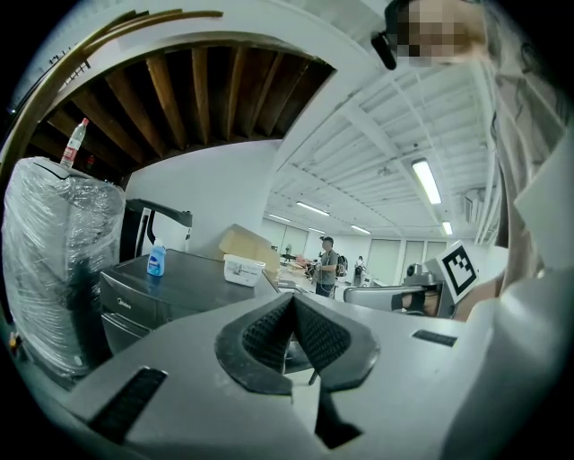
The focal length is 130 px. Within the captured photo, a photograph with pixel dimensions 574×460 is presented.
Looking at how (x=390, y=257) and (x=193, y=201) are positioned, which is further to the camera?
(x=390, y=257)

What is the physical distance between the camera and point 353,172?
220.2 centimetres

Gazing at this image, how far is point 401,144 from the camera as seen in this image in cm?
124.1

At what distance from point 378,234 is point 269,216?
13.437ft

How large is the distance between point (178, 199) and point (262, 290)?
1.53 meters

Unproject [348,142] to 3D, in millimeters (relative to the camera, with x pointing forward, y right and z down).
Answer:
(1607, 830, -1186)

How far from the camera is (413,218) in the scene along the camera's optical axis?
2.93 metres

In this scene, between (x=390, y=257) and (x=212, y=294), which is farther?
(x=390, y=257)

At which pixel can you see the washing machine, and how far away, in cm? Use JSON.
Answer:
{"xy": [170, 288], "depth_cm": 28.4}

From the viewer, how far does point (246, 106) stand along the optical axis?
1025 millimetres

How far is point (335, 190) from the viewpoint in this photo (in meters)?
2.95

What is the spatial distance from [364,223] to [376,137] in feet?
12.23

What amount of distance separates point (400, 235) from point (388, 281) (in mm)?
1722

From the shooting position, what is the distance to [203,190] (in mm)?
1425

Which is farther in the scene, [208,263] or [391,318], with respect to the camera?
[208,263]

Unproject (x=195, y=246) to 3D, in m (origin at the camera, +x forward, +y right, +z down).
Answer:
(1.403, -1.100, 0.221)

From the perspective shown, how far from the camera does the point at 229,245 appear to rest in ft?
3.31

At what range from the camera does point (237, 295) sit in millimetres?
394
